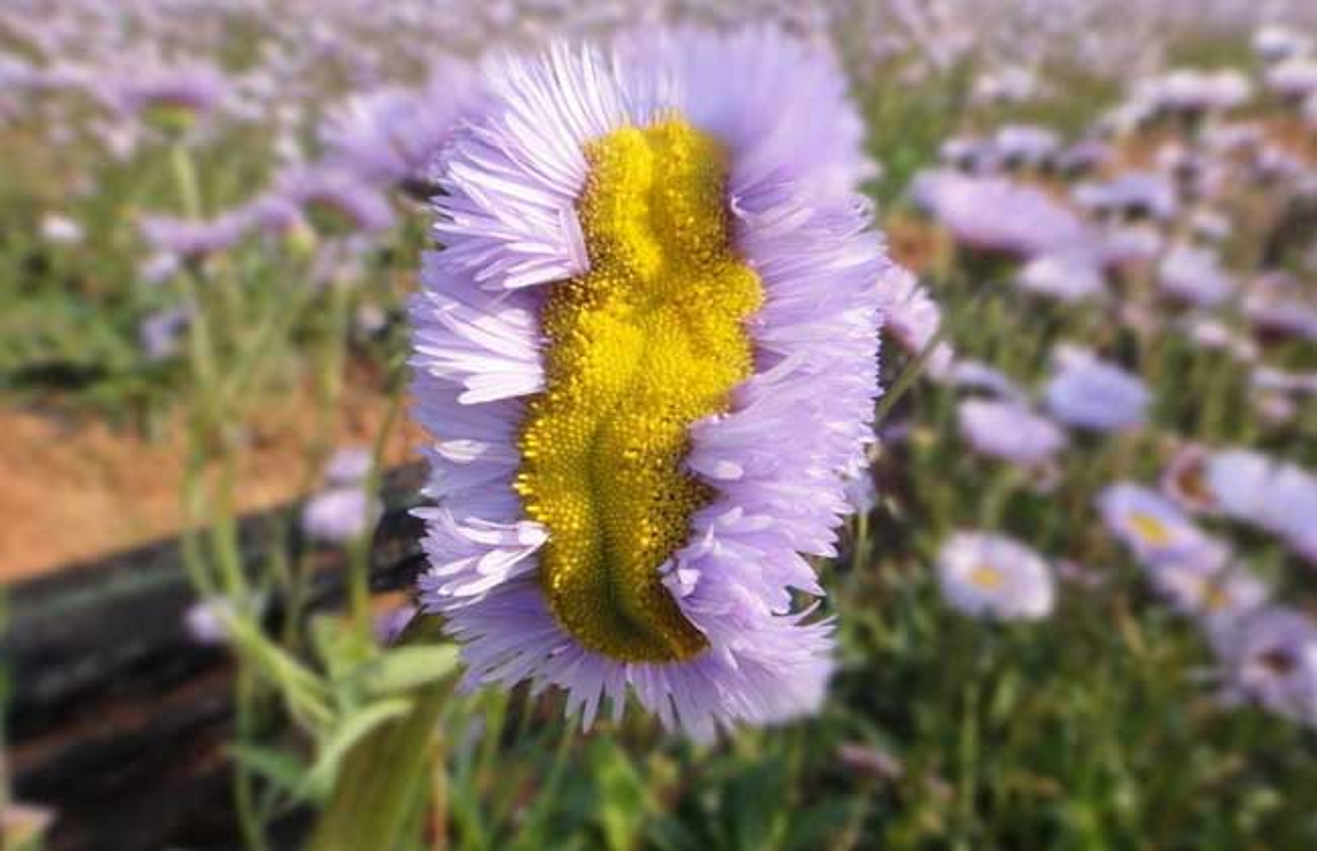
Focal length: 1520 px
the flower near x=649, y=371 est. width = 33 millimetres
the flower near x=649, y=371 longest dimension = 49 millimetres
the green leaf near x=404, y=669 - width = 5 millimetres
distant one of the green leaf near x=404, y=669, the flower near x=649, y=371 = the green leaf
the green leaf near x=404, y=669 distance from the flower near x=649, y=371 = 72 millimetres
